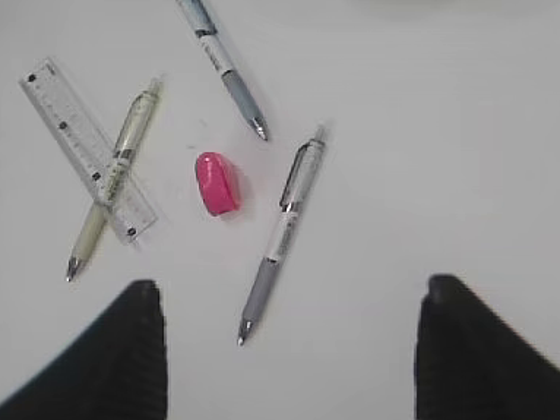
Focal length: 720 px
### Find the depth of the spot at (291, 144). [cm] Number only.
48.3

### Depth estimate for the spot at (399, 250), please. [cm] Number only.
45.6

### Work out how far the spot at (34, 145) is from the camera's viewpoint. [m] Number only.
0.521

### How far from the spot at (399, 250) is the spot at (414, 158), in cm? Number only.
6.1

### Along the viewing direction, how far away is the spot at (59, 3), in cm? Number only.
53.9

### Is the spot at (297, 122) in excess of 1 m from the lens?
Nope.

